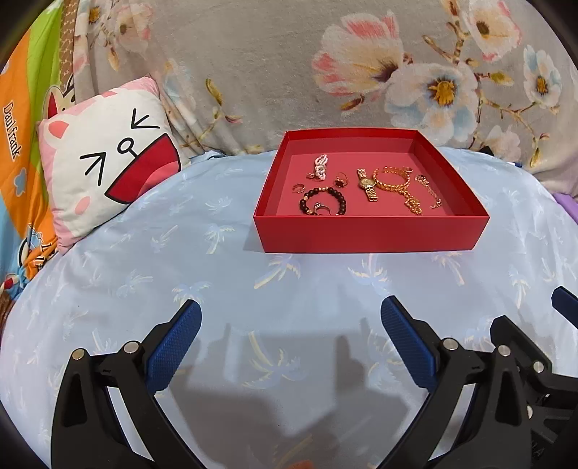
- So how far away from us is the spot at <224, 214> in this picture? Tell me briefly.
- Measured from the camera, the spot at <224, 214> is 29.6 centimetres away.
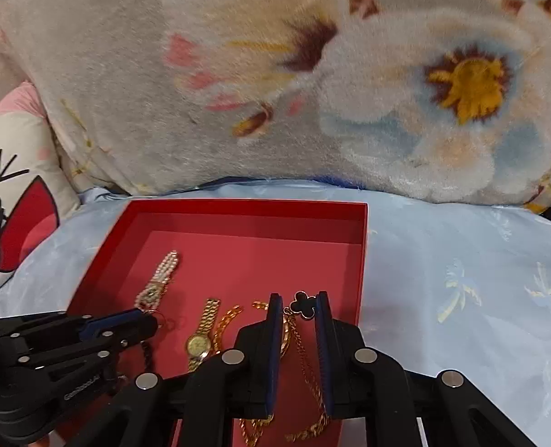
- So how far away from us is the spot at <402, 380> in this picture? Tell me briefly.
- Measured from the camera, the spot at <402, 380> is 6.3 centimetres away.
